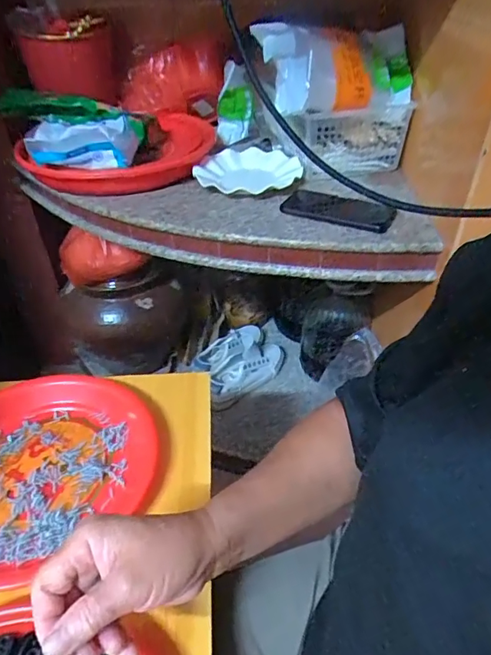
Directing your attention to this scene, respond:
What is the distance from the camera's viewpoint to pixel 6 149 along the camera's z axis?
0.743 meters

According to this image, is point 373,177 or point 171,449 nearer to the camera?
point 171,449

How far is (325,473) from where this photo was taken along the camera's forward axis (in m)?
0.373

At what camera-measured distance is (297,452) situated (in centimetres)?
37.8

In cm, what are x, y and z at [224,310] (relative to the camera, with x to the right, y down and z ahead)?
(-5.6, -4.6, 124.7)

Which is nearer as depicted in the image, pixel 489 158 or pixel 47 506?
pixel 47 506

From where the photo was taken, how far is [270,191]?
756mm

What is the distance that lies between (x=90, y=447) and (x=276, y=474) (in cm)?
22.5

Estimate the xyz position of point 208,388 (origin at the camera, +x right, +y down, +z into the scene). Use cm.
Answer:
(-4.4, 7.2, 55.4)

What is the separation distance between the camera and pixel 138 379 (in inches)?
22.35

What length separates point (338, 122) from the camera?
0.768 m

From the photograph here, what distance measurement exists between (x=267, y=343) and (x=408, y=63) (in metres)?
0.696

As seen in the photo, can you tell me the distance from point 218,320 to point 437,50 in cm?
75.1

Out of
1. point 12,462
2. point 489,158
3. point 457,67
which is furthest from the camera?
point 457,67

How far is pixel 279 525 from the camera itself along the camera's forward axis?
34.6cm

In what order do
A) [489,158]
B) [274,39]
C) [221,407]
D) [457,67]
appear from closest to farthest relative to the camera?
[489,158], [274,39], [457,67], [221,407]

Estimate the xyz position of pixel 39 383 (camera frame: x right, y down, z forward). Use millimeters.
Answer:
(-238, 64, 540)

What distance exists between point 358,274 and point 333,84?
33.1 cm

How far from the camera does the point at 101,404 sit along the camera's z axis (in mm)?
524

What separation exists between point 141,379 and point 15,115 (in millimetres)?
548

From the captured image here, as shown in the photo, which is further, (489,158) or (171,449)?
(489,158)

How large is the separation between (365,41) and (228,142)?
12.27 inches

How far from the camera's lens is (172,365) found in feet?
3.794
